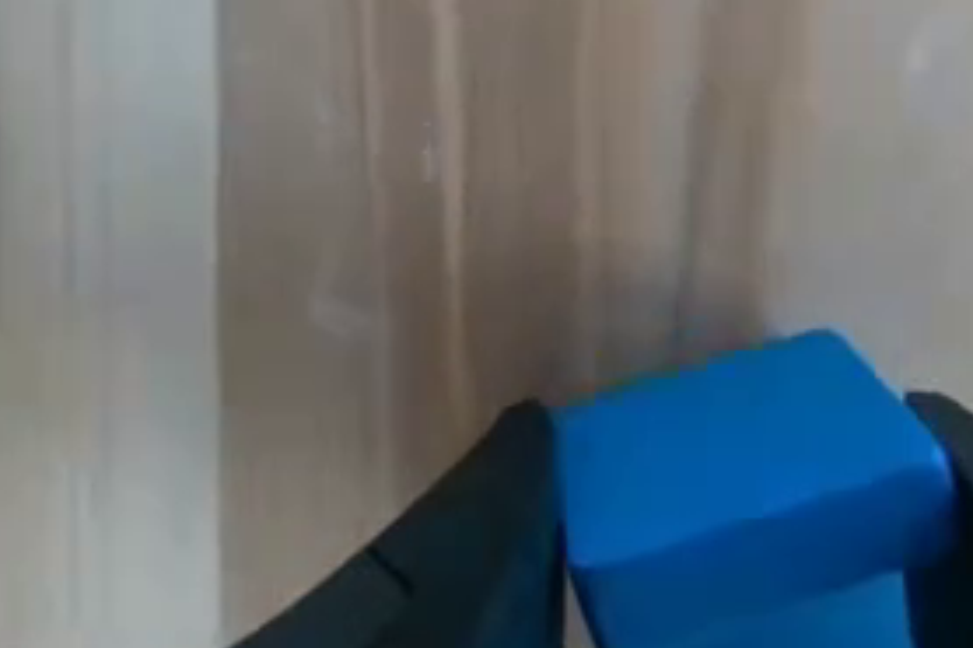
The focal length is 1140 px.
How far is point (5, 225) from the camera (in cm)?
10.5
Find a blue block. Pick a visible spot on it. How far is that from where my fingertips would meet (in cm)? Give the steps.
Where the fingertips would meet: pixel (720, 449), depth: about 10.9 cm
Blue block: pixel (754, 467), depth: about 9.0 cm
Forward = object depth - fingertip depth = 9.0 - 10.9 = -1.9 cm
Right of the fingertips: about 0.1 cm
Down from the fingertips: about -0.2 cm
Straight-line distance = sqrt(forward^2 + right^2 + down^2) = sqrt((-1.9)^2 + 0.1^2 + (-0.2)^2) = 1.9 cm
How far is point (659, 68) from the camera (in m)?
0.11
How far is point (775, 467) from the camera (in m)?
0.09
